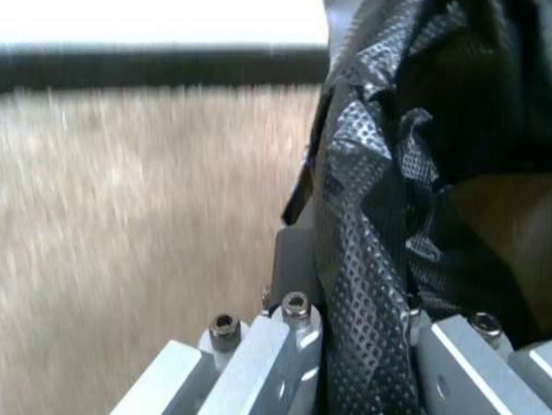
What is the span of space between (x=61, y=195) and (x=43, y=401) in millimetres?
150

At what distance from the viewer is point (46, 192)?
37.0cm

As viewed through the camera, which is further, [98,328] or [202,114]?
[202,114]

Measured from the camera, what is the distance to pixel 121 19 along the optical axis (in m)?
0.37

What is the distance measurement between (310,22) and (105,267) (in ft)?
0.98

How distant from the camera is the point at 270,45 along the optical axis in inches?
16.87

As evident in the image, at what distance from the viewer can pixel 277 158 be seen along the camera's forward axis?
428 mm

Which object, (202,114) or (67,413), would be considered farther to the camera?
(202,114)

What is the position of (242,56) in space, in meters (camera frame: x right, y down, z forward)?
(-0.039, -0.135, 0.430)

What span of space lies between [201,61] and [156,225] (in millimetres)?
155

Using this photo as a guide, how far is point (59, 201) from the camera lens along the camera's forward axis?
0.37 m

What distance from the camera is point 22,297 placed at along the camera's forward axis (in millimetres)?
329

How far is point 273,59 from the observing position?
44.1 cm

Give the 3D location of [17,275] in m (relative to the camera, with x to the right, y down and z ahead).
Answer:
(-0.237, 0.047, 0.337)

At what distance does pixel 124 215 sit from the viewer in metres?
0.37

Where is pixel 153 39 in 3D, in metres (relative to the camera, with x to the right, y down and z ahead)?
(-0.132, -0.137, 0.395)

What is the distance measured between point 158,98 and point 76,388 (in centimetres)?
24.9

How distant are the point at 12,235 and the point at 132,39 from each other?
0.615 ft

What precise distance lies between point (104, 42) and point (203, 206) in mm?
166

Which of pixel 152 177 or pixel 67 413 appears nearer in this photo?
pixel 67 413

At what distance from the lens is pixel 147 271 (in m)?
0.35
